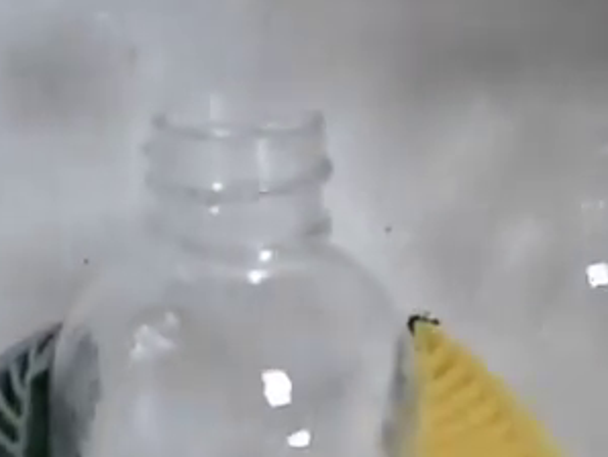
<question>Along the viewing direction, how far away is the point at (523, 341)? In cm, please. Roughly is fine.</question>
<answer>About 15cm</answer>
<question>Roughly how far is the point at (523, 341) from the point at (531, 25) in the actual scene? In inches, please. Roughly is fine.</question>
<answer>About 2in</answer>
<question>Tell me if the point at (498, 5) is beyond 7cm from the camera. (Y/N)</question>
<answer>Y</answer>
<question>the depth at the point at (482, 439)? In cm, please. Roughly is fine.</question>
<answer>About 11cm</answer>
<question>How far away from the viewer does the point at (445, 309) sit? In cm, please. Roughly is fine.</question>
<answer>About 15cm</answer>
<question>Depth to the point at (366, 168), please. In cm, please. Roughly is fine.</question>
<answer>About 15cm</answer>
